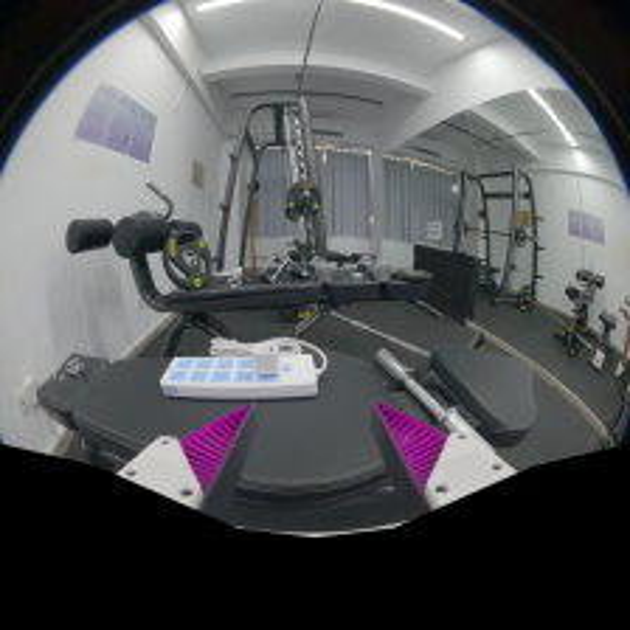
Relative to the camera, the white power strip @ x=232, y=369 sits at a depth of 1.4 feet.
Relative to the camera, the black padded bench @ x=324, y=395 sits at a depth of 1.4 feet.
In the comparison between the metal bar @ x=395, y=369 and the white plug-like block @ x=268, y=364, the closer to the camera is the white plug-like block.
As far as I can tell, pixel x=215, y=212 is 11.4 feet from the camera.
Measured in 3D, the distance from pixel x=215, y=212 to the white plug-like block @ x=268, y=364 is 12.5 feet.
A string stretched from the white power strip @ x=232, y=369 to the metal bar @ x=395, y=369 would measure 1.2 feet.
The range from the camera to pixel x=330, y=324 is 7.1 feet.
In camera coordinates, pixel x=226, y=324 has a depth of 7.1 feet.
